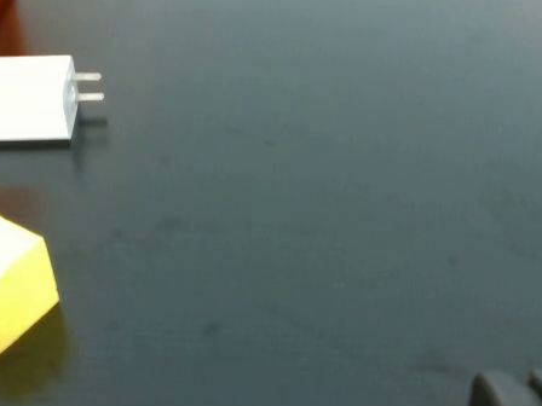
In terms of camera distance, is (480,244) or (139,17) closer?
(480,244)

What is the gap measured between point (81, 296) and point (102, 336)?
0.96 inches

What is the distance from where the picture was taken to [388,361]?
0.287 m

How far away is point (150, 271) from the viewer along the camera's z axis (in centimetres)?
31.9

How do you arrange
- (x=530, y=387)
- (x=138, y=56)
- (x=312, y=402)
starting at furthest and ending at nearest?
(x=138, y=56)
(x=312, y=402)
(x=530, y=387)

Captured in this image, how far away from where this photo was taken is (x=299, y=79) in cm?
44.9

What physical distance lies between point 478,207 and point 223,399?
16.4 cm

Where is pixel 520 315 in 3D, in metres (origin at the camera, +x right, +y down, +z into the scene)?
(0.102, 0.047, 0.309)

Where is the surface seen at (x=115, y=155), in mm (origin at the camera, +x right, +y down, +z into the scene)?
(-82, -25, 383)

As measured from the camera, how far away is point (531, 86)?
0.448 metres

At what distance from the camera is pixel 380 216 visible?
1.155ft

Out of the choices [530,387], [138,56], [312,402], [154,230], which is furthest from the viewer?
[138,56]

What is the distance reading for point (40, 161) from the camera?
0.377m

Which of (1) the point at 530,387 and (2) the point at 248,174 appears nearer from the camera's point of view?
(1) the point at 530,387

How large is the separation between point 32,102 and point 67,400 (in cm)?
17.3

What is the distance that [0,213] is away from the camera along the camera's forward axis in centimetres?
34.5

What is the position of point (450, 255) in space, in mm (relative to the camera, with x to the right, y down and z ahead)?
(80, 24, 334)

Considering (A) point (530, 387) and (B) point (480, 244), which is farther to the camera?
(B) point (480, 244)

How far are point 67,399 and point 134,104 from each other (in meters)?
0.202

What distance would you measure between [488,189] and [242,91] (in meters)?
0.152

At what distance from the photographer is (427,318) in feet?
1.000

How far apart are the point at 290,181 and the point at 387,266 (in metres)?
0.072

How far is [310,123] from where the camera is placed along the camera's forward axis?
1.351 ft
